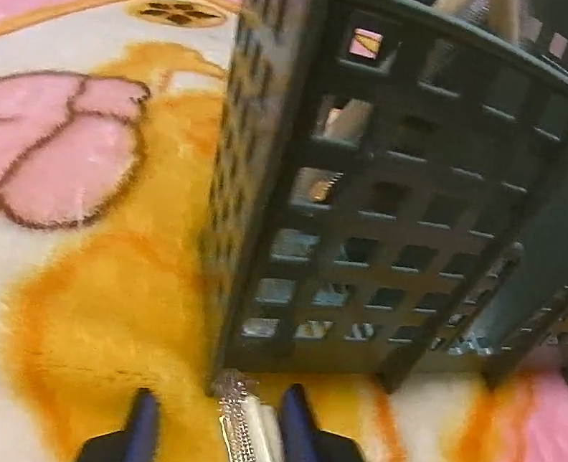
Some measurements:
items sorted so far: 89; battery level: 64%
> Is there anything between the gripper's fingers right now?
Yes, a thin silvery and cream-coloured object is between the fingers, though I can't tell exactly what it is.
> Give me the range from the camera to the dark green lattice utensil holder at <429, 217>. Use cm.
8.7 cm.
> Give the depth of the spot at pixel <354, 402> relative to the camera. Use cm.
12.6 cm.
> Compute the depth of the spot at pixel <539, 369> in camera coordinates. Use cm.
15.9 cm.
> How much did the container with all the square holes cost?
I can't tell what it cost from a photo.
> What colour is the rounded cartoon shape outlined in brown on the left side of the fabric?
Pink
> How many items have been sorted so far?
So far, 89 items have been sorted.
